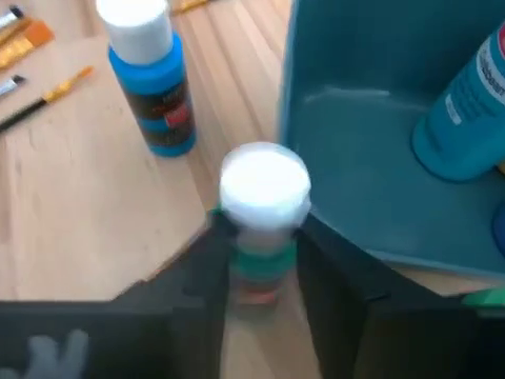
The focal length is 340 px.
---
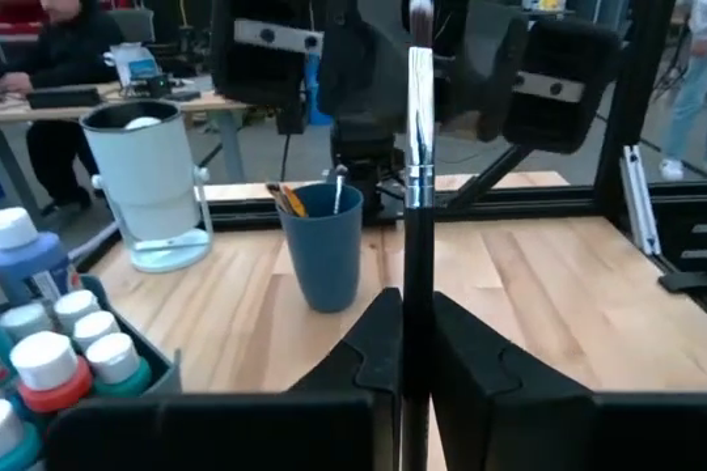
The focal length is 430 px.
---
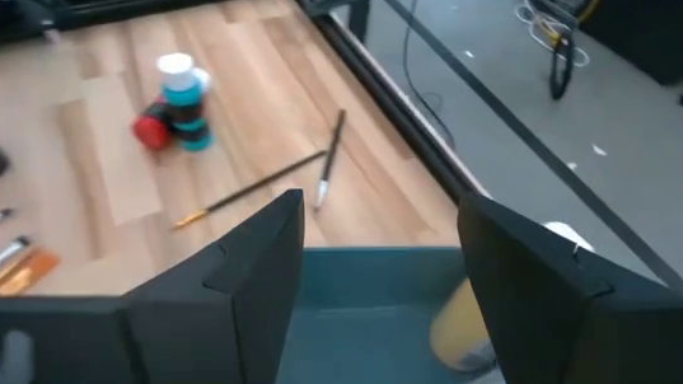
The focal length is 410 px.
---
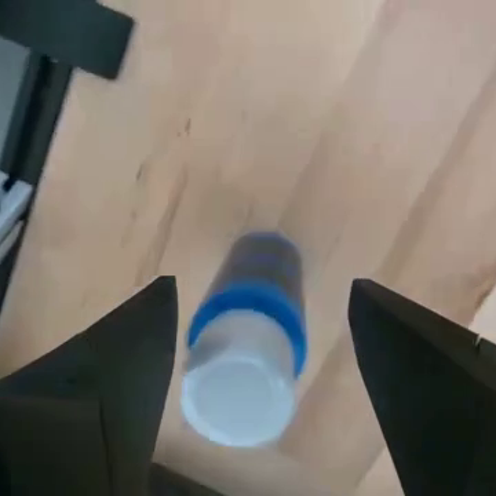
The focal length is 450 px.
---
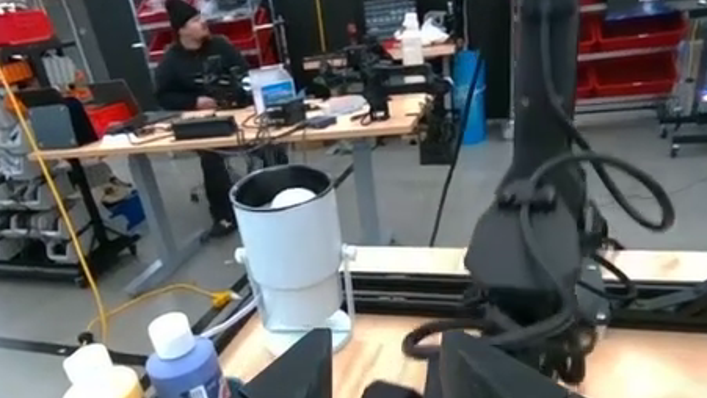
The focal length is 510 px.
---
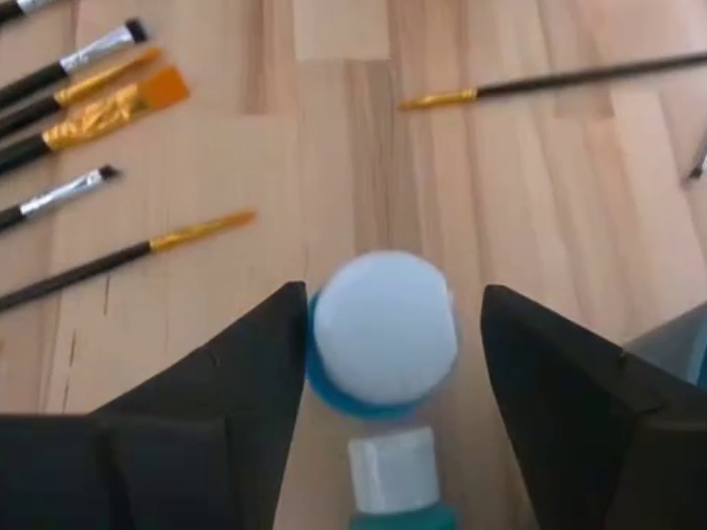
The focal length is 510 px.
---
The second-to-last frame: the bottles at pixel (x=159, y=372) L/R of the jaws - Left.
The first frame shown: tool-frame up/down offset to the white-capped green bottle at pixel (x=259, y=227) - 0.012 m up.
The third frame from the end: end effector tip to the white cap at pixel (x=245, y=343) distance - 0.019 m.
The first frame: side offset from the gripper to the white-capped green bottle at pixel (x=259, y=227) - 0.004 m left.
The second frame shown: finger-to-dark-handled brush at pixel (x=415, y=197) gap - 0.033 m.
